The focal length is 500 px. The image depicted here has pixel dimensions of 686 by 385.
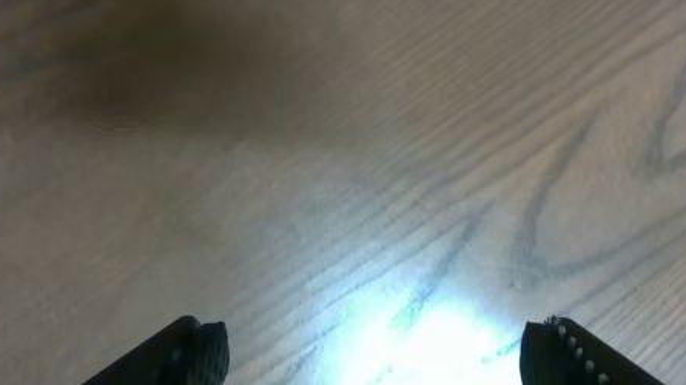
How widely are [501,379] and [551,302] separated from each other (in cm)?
5.0

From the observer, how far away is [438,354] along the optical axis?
26.6cm

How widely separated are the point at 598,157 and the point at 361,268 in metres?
0.148

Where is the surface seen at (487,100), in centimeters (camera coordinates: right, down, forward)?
(7.9, -5.0, 26.7)

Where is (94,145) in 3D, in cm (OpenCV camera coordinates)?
(-11.9, -2.3, 24.7)

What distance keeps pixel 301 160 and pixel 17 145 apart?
0.435 feet

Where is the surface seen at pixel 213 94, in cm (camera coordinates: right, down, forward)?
(-6.4, -4.9, 25.2)

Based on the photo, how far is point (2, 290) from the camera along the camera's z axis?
244 millimetres

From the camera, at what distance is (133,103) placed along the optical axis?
9.79 inches

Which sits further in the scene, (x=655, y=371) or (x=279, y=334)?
(x=655, y=371)

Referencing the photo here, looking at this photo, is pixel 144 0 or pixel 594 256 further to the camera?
pixel 594 256

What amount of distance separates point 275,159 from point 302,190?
0.82 inches

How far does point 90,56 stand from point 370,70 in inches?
5.39

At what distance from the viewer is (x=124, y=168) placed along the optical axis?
0.249 metres

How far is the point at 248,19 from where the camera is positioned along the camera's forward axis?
0.831 ft

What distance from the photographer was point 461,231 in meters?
0.266

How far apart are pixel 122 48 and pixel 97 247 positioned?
97mm

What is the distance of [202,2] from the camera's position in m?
0.251

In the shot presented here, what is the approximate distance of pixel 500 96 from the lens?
267mm

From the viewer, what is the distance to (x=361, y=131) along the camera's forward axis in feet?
0.854
